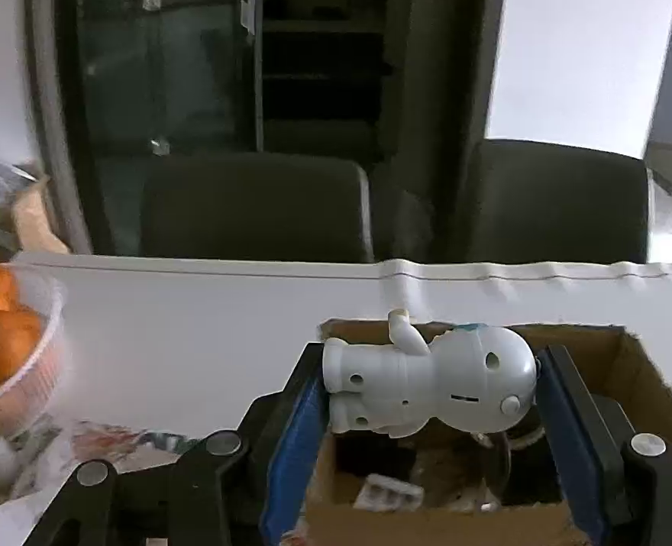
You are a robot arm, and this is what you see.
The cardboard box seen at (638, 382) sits 28.6 cm from the camera.
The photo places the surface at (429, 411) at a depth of 9.9 cm.
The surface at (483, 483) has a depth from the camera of 35.0 cm.
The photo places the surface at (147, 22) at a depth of 129.7 cm.
